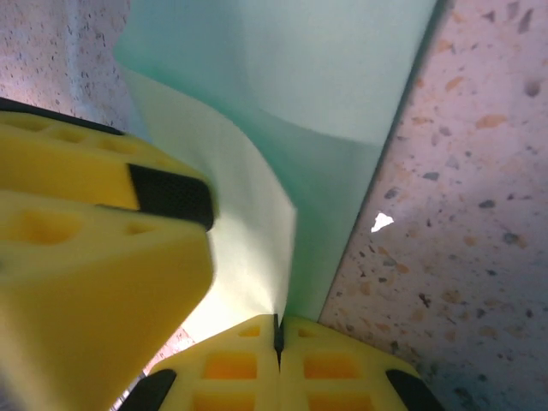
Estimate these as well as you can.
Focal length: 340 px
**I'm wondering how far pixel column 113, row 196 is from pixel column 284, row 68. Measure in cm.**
Straight line: 5.4 cm.

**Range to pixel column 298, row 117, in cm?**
The camera is 7.5 cm from pixel column 298, row 117.

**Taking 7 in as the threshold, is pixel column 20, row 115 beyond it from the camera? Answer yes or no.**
No.

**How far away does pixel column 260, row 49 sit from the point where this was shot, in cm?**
Approximately 7.7 cm.

